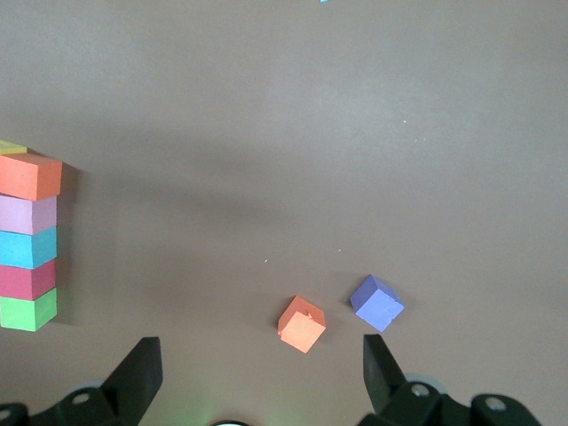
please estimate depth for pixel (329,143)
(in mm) 558
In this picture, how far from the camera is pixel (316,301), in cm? 62.9
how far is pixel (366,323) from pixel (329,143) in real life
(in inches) 13.3
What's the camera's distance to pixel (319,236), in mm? 598
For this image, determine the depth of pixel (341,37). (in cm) 51.8
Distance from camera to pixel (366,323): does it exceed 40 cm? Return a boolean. true
